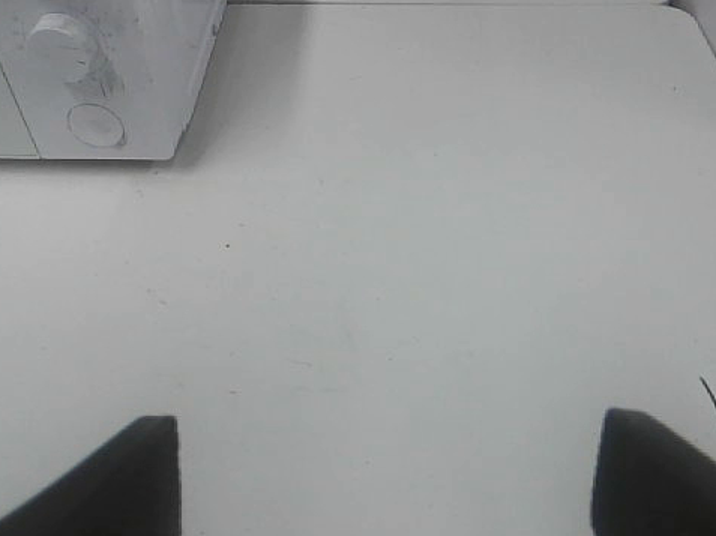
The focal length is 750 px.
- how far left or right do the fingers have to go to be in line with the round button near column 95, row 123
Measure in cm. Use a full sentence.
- The off-center distance of the round button near column 95, row 123 from the gripper centerline is 18.1 centimeters left.
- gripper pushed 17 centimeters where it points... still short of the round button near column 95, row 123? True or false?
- true
